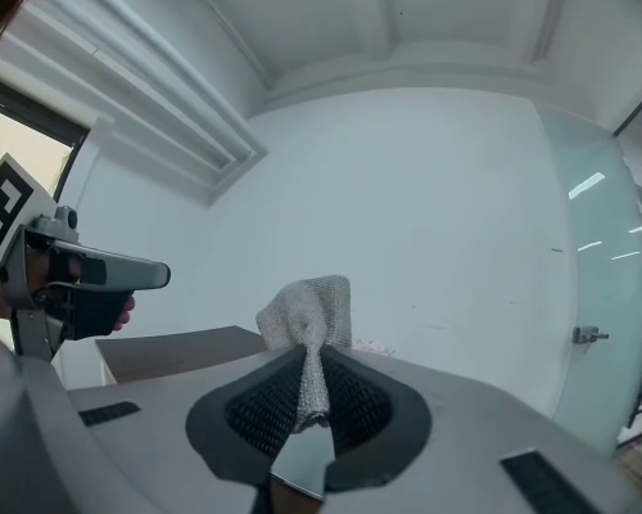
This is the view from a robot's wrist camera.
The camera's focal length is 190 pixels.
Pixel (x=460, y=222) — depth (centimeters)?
88.2 cm.
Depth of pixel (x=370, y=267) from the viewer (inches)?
39.2 in.
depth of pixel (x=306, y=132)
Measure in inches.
52.3 in.
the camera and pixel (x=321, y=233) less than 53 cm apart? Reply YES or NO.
NO.
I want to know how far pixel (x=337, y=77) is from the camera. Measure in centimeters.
155.9 cm.
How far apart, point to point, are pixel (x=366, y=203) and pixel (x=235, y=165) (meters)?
1.215 m.
